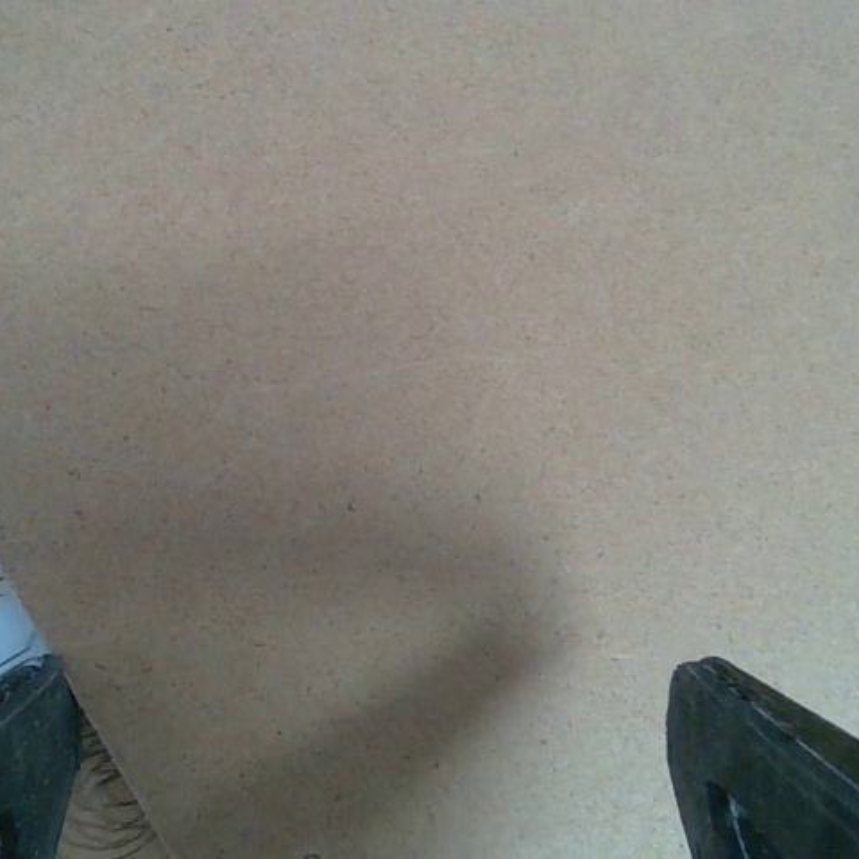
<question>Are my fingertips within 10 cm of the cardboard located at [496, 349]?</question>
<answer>yep</answer>
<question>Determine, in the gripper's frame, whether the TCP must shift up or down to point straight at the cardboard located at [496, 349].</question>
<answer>up</answer>
